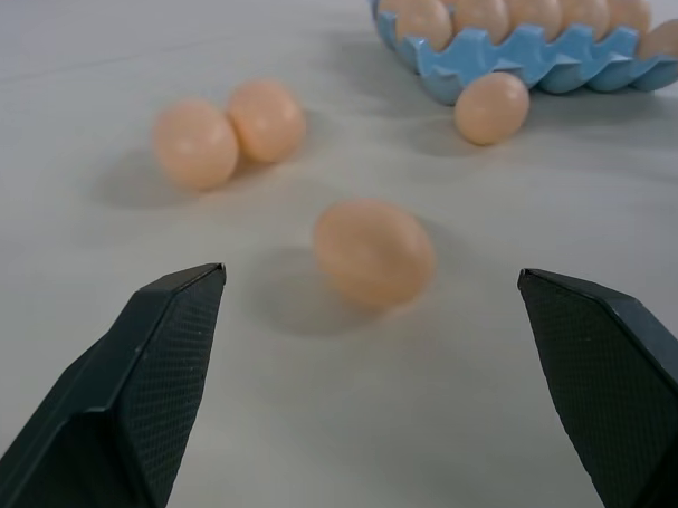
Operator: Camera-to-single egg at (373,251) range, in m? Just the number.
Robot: 0.148
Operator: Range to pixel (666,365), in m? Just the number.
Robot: 0.061
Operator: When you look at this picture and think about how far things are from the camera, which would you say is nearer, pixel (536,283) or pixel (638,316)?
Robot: pixel (638,316)
